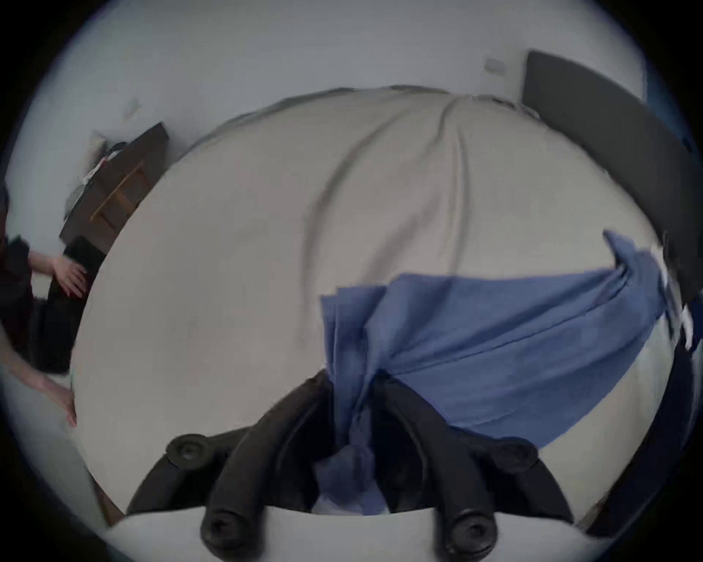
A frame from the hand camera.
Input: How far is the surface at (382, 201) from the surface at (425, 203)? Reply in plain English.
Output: The vector from the surface at (382, 201) to the surface at (425, 203) has a length of 5.0 cm.
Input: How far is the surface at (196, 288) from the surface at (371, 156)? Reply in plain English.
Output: The vector from the surface at (196, 288) to the surface at (371, 156) has a length of 31.7 cm.
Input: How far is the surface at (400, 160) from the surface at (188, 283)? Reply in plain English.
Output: The vector from the surface at (400, 160) to the surface at (188, 283) has a length of 34.4 cm.
